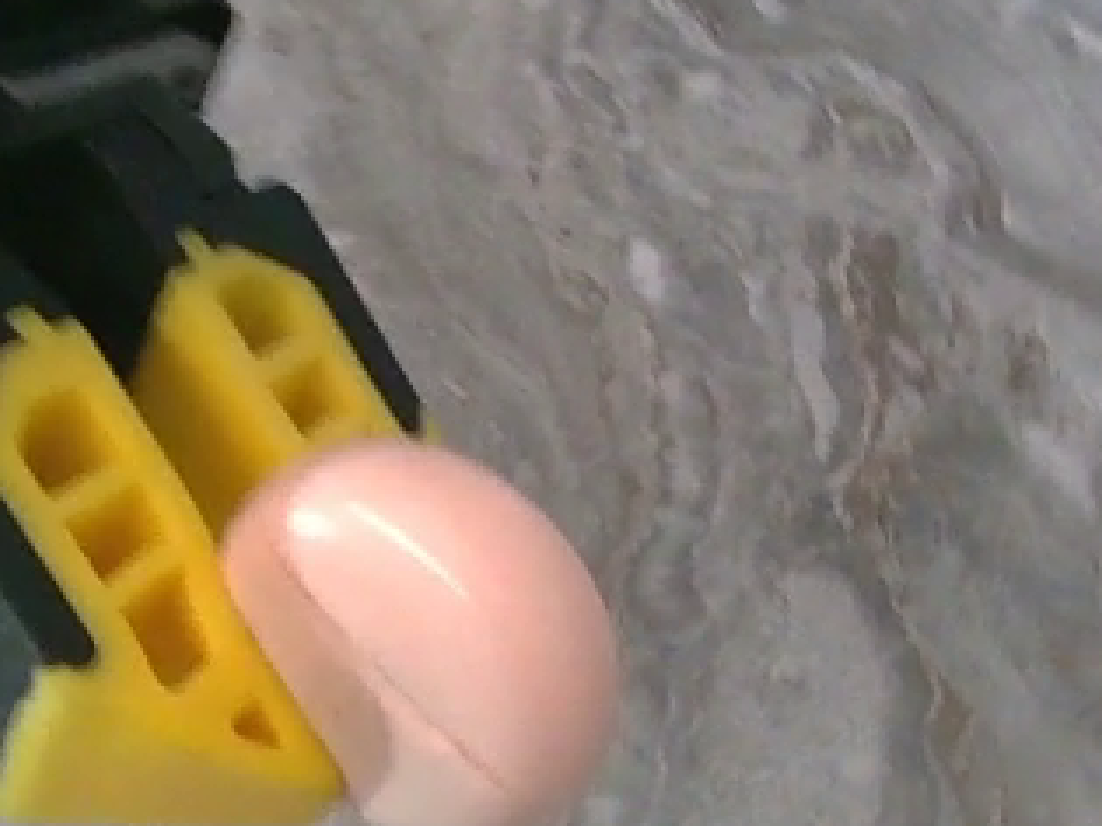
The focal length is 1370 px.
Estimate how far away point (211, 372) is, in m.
0.166
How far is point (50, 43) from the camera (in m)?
0.175
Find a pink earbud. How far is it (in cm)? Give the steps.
Pixel: (418, 600)
Edge pixels: (332, 452), (547, 816)
Span in pixels = sqrt((547 - 332)^2 + (816 - 452)^2) = 423 px
True span: about 4.5 cm
Distance = focal length * true span / span in pixels = 1370 * 4.5 / 423 = 14.6 cm
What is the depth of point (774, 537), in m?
0.431
